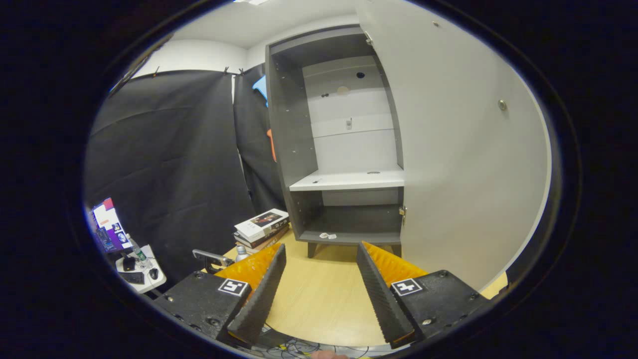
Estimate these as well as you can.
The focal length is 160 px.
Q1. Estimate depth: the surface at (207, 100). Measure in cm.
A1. 78.8 cm

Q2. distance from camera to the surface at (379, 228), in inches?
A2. 18.5 in

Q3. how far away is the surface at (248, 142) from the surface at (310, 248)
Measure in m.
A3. 0.905 m

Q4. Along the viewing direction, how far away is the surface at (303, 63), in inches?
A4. 22.2 in

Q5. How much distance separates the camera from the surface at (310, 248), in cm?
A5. 52.0 cm

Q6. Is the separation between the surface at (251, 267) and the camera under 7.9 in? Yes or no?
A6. yes

